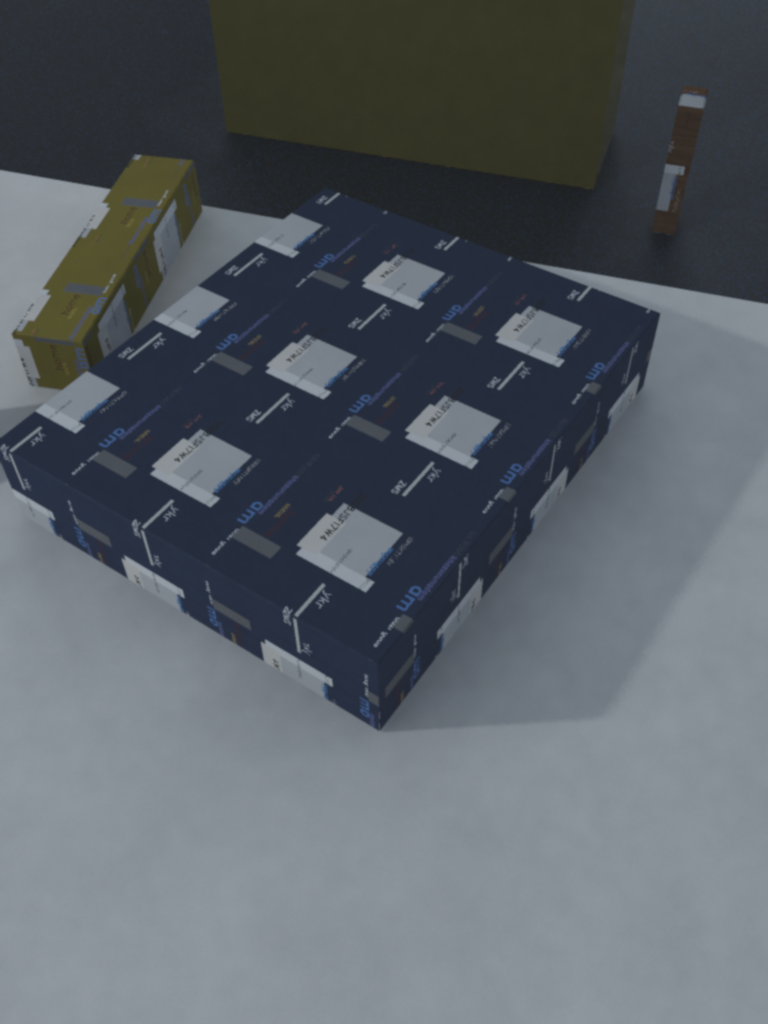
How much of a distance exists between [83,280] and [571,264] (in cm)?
158.9

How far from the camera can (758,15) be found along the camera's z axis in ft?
9.094

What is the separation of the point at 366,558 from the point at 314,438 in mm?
78

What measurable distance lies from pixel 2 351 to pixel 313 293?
0.201m

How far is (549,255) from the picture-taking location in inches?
81.47

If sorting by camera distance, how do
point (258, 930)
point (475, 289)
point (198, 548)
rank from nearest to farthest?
point (258, 930) < point (198, 548) < point (475, 289)

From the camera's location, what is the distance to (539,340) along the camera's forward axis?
53.9 centimetres

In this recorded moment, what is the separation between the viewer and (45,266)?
67.8cm

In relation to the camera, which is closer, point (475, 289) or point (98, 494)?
point (98, 494)

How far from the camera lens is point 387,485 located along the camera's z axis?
18.60 inches

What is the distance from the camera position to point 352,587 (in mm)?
434

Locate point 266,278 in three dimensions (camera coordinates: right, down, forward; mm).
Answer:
(-66, -131, 577)

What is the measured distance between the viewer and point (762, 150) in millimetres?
2321

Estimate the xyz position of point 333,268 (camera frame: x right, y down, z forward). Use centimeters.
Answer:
(-2.9, -13.8, 58.2)

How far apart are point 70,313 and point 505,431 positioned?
0.262 metres

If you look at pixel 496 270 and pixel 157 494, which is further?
pixel 496 270

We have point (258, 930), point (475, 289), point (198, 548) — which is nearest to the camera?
point (258, 930)

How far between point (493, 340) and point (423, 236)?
0.101 meters

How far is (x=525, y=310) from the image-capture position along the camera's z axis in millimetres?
555

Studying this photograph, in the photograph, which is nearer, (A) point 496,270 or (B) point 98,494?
(B) point 98,494

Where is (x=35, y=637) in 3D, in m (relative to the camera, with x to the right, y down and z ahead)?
(-0.164, 0.059, 0.485)

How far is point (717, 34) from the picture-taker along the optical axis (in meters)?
2.701

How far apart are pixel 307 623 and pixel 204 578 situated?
0.191 ft
